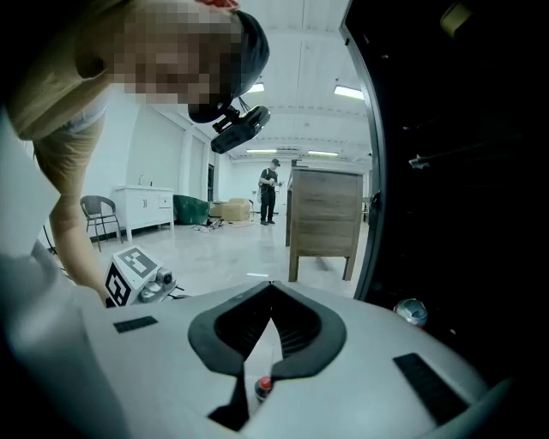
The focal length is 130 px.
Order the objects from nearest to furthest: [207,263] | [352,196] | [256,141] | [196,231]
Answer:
1. [352,196]
2. [207,263]
3. [196,231]
4. [256,141]

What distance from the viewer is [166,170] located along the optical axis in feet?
7.989

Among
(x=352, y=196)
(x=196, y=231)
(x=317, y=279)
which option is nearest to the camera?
(x=352, y=196)

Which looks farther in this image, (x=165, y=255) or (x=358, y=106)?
(x=358, y=106)

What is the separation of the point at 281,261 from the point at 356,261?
72.4cm

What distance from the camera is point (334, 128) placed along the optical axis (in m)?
3.180

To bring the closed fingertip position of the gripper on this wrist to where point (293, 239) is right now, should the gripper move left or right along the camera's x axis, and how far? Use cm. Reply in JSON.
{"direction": "right", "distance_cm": 11.4}

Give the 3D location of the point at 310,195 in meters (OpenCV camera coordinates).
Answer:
(0.201, -0.121, 0.750)

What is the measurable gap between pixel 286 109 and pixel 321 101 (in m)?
0.817

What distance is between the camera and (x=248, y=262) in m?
1.094

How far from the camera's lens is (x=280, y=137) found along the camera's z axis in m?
4.093

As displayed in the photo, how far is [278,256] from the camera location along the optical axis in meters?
1.246

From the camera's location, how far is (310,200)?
0.753m

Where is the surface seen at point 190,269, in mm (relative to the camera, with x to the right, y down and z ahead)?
(-689, 427, 877)

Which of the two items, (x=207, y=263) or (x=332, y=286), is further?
(x=207, y=263)

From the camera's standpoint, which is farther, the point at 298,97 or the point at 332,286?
the point at 298,97

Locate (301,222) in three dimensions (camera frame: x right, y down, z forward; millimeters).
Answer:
(152, 38, 771)

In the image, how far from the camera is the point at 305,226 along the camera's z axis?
77.3cm

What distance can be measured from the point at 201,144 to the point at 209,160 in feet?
2.444

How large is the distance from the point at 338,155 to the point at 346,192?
4559mm

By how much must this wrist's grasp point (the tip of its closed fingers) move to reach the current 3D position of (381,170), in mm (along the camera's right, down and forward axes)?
(159, -120, 45)

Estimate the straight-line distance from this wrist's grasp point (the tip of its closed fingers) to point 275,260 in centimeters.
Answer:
111.7

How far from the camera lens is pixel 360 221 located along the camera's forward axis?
75.2cm

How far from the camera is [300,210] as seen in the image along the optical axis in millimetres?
763

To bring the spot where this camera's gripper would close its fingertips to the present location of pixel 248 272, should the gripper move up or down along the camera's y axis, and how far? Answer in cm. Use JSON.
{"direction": "down", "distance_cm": 37.7}

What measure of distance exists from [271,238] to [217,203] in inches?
106.40

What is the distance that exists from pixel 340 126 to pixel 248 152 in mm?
3296
